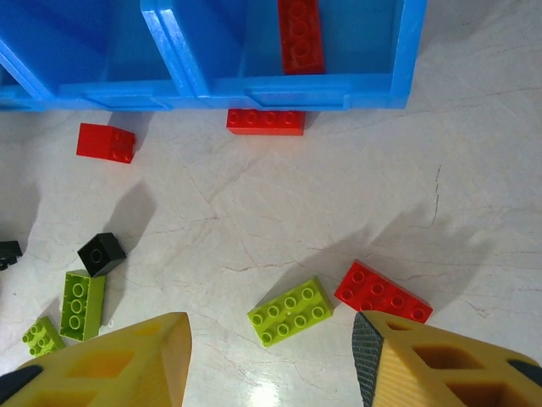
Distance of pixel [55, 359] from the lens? about 6.5 cm
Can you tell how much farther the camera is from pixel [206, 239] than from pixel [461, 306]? about 6.2 cm
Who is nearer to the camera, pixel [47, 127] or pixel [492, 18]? pixel [492, 18]
